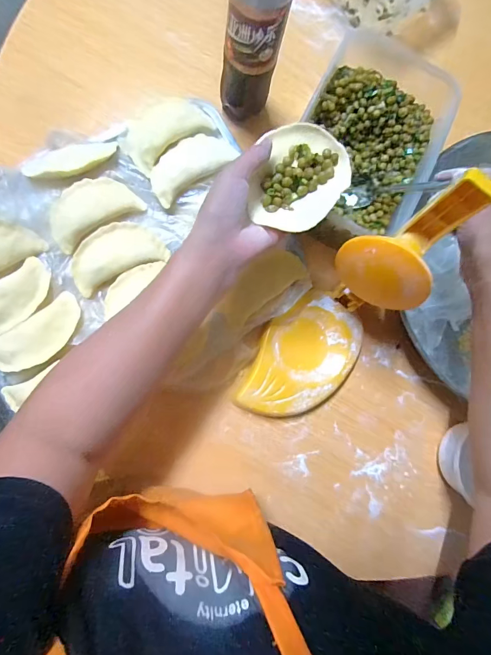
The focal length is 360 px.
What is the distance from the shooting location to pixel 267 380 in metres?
0.431

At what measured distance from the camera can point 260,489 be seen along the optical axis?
0.424 meters

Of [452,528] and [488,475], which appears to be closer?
[488,475]

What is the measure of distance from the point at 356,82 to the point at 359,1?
0.537 ft

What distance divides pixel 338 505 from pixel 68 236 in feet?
1.480

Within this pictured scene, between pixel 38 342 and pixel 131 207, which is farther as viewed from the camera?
pixel 131 207

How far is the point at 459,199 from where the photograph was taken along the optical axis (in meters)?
0.313

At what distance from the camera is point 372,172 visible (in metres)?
0.464

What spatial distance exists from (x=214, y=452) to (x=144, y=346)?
19.5cm

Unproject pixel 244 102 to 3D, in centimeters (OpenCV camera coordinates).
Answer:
(-0.2, -28.2, 45.4)

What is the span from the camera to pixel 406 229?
0.353 m

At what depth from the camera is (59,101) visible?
439 millimetres

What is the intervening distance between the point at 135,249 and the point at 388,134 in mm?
342

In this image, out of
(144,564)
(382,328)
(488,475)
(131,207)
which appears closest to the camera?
(144,564)

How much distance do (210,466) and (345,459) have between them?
171 millimetres

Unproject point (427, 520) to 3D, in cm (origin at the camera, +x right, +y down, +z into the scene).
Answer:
(23.3, 24.6, 45.4)

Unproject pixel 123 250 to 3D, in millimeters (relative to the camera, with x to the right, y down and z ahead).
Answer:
(-135, -85, 391)

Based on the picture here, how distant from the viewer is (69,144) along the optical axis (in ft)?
1.372

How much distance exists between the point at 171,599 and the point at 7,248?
362mm

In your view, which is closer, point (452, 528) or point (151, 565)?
point (151, 565)

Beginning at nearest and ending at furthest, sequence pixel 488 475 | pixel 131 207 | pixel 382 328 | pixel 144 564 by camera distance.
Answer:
1. pixel 144 564
2. pixel 488 475
3. pixel 131 207
4. pixel 382 328

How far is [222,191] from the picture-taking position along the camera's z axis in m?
0.309

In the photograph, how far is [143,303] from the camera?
0.297 meters
